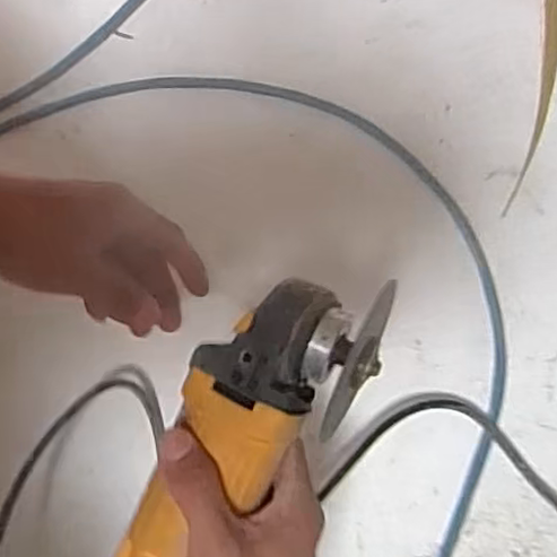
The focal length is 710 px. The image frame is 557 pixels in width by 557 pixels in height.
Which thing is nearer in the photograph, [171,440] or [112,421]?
[171,440]

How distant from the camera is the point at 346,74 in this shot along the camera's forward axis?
1.801 ft

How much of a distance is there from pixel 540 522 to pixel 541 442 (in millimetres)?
55

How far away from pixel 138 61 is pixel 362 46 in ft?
0.583

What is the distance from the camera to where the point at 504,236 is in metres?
0.552

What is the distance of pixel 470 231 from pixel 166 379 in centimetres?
25.5

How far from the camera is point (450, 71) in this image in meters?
0.555

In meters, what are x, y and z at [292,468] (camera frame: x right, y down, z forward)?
(0.007, 0.101, 0.403)

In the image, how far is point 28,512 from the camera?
20.88 inches

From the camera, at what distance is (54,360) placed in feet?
1.745

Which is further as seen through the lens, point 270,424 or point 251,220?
point 251,220

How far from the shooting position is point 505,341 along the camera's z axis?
0.549 metres

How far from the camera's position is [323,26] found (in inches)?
21.78

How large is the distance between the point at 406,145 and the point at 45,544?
15.54 inches

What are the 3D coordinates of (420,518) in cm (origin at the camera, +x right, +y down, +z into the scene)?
(10.2, 17.0, 54.2)

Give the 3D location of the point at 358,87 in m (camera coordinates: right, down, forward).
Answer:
(0.063, -0.151, 0.549)

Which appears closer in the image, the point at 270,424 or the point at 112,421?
the point at 270,424

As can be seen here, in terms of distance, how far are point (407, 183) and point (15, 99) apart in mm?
311

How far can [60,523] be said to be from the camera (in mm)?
533

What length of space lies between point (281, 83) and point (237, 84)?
3.5 centimetres

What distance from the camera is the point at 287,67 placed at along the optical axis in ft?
1.795
